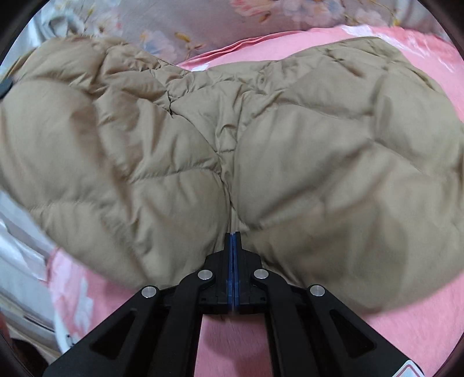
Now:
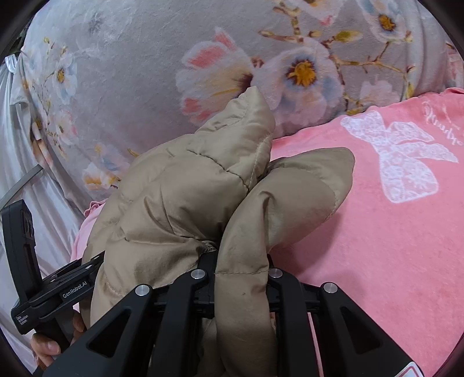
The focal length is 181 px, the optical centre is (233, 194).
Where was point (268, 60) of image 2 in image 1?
out of view
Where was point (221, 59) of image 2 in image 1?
out of view
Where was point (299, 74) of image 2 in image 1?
out of view
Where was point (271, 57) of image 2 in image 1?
out of view
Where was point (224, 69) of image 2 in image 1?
out of view
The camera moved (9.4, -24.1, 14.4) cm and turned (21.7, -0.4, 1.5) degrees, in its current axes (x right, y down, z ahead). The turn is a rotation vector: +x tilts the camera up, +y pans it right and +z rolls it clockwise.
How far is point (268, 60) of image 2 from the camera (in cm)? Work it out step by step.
Same point in image 1: out of view, so can't triangulate
Estimated depth ~ 26.6 cm
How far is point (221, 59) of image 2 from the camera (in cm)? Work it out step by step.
Same point in image 1: out of view, so can't triangulate
Estimated depth ~ 26.5 cm
